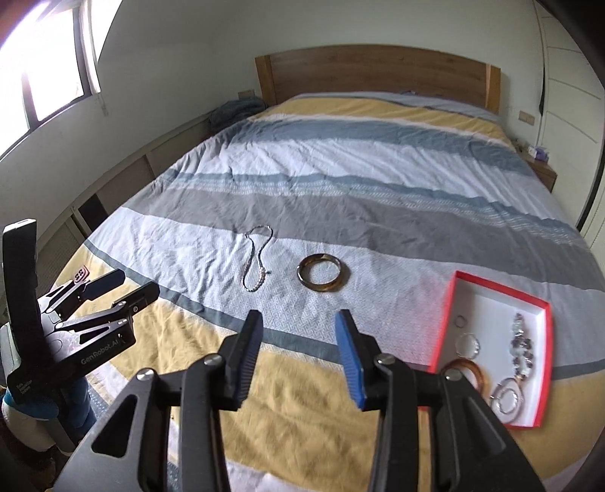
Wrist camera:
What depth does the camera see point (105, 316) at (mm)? 125 millimetres
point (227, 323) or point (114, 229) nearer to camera point (227, 323)
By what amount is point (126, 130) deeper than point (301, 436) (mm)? 802 millimetres
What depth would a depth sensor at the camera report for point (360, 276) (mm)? 360 millimetres
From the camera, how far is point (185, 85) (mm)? 1283 millimetres
